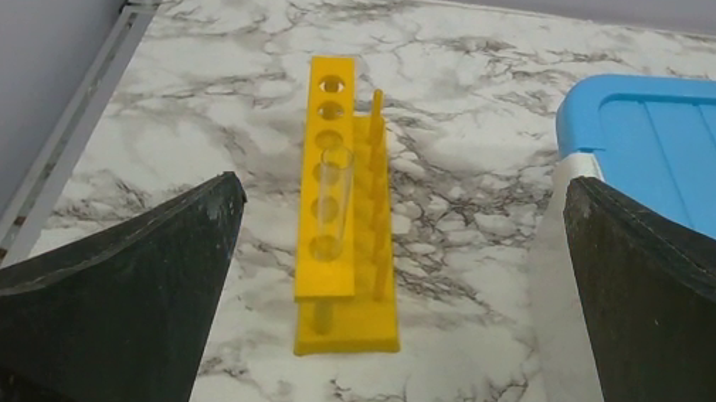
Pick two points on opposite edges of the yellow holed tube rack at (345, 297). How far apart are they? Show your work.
True size ≈ 24.5 cm
Edge pixels: (347, 58), (347, 351)
Size in pixels = 351 - 58 = 293 px
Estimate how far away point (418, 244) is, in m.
0.491
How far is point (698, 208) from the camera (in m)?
0.332
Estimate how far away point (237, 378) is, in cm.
39.4
